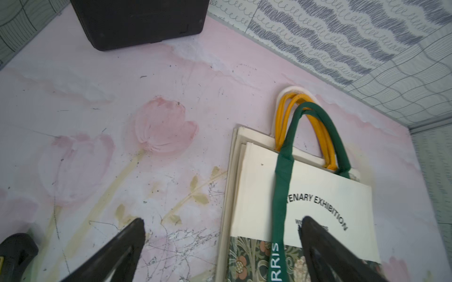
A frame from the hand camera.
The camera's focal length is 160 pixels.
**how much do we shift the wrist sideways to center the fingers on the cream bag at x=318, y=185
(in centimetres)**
20.1 centimetres to the right

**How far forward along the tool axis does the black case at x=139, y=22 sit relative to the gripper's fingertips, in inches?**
10.8 inches

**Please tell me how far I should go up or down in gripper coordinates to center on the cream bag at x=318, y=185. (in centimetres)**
14.9 centimetres down

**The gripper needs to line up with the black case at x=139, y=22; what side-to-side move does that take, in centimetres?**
14.7 centimetres to the left

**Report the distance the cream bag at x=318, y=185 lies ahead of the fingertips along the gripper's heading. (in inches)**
7.6 inches

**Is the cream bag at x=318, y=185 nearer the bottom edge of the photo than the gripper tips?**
no

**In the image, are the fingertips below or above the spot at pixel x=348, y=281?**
above

